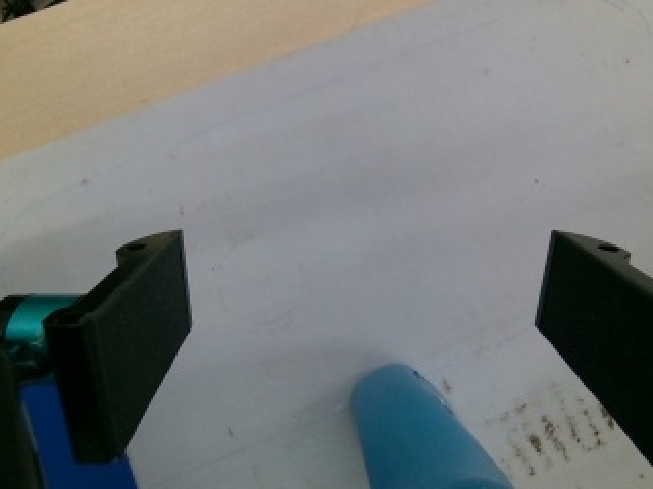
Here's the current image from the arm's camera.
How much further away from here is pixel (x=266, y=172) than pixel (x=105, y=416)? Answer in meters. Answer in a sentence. Behind pixel (x=105, y=416), at a greater camera distance, sits pixel (x=266, y=172), by 0.191 meters.
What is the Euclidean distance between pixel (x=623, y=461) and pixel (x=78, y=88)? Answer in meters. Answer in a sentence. A straight line from pixel (x=623, y=461) to pixel (x=78, y=88) would be 0.396 meters long.
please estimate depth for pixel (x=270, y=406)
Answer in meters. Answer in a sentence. The distance between the lens and pixel (x=270, y=406) is 0.252 meters.
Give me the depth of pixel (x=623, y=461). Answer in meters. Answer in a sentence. The camera is separated from pixel (x=623, y=461) by 0.255 meters.
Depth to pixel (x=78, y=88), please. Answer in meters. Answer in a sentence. The z-distance from the camera to pixel (x=78, y=88) is 0.274 meters.
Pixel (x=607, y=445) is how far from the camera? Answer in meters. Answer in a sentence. The camera is separated from pixel (x=607, y=445) by 0.255 meters.
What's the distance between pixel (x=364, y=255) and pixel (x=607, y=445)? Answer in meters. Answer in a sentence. The Euclidean distance from pixel (x=364, y=255) to pixel (x=607, y=445) measures 0.178 meters.
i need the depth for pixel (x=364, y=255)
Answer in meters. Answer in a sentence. The camera is separated from pixel (x=364, y=255) by 0.258 meters.
